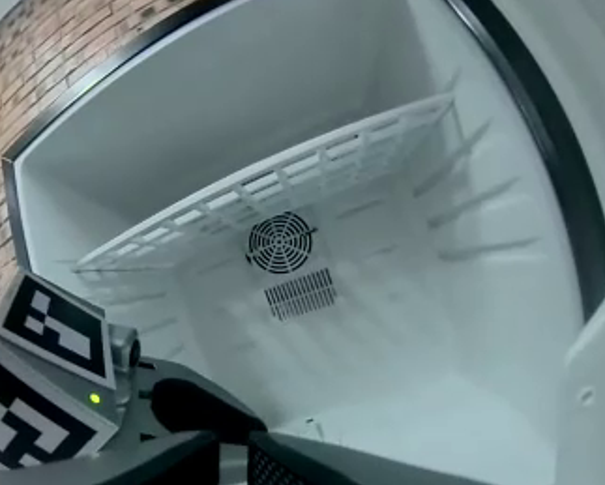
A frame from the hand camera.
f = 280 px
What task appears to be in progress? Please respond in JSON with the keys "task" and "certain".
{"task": "reaching into or moving near an open, empty appliance, possibly to place or retrieve an item", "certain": false}
Need depth of point column 424, row 388 from the camera. Reply in plain English.
Point column 424, row 388 sits 331 millimetres from the camera.
At what distance from the camera does the white fridge at pixel column 392, row 356 appear? Reply in plain English.
The camera's distance to the white fridge at pixel column 392, row 356 comes out to 347 millimetres.
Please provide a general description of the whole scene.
The photo shows a gripper with black-and-white square markers in front of an open white compartment that resembles a small refrigerator. A white grid shelf runs across the interior, and a circular vent and a slotted vent are set into the back wall. A brick-patterned surface is visible at the upper left, and no items appear to be stored inside.
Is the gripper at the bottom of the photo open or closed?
The gripper appears to be closed, or very nearly so, as its fingertips meet with nothing visible between them.
From where this photo was taken, how far away is the round fan vent at pixel column 278, row 244? Reply in plain English.
The round fan vent at pixel column 278, row 244 appears at a camera distance of 366 millimetres.
Find the distance between point column 100, row 184 and the camera. Reply in plain English.
In camera coordinates, point column 100, row 184 has a depth of 279 millimetres.
